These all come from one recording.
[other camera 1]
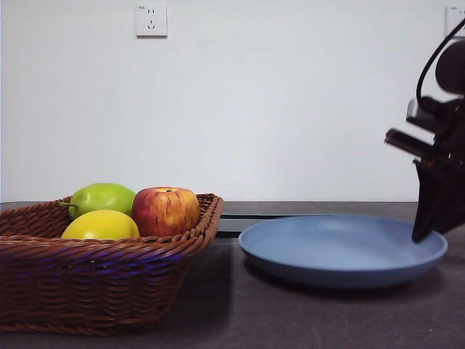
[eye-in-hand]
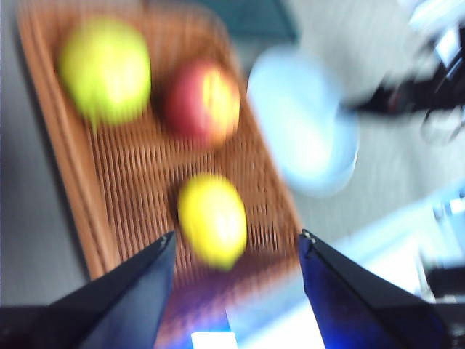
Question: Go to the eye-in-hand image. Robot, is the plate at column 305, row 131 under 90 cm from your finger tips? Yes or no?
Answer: yes

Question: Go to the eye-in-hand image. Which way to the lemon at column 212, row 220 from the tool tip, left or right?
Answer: Left, judging by the image.

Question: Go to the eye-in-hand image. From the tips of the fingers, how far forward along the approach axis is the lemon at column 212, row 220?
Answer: 13.8 cm.

